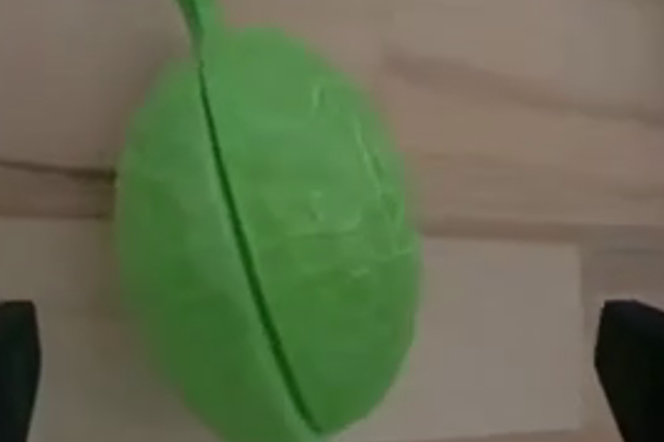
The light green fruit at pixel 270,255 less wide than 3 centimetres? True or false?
False.
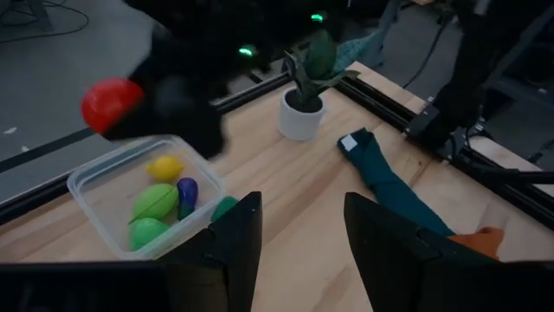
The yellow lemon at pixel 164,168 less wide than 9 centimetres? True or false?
True.
